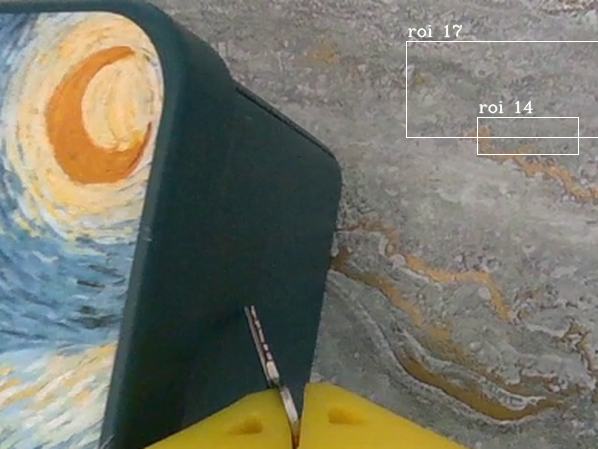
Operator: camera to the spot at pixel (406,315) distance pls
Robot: Around 13.8 cm.
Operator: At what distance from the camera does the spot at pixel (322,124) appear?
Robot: Around 15.1 cm.
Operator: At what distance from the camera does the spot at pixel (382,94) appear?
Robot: That's 14.6 cm.
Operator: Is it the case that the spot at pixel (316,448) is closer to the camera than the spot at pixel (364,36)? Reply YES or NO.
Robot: YES
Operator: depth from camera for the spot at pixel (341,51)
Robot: I'd estimate 15.2 cm.
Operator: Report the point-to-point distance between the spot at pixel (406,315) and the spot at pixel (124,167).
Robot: Around 8.1 cm, point to point.
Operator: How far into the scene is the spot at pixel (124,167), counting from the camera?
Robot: Close to 7.9 cm.
